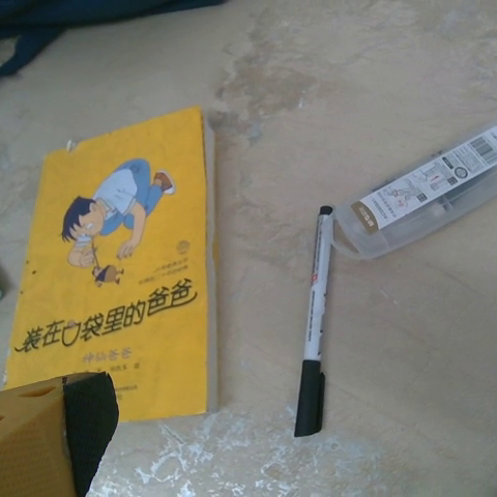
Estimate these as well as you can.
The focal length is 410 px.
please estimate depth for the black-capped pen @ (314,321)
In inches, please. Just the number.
9.8

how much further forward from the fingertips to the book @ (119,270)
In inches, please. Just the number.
6.5

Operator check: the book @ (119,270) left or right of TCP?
left

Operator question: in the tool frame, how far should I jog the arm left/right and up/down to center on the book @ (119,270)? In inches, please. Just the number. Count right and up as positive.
(-5.1, -2.6)

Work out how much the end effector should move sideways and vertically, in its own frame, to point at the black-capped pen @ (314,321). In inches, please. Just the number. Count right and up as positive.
(0.1, -3.2)

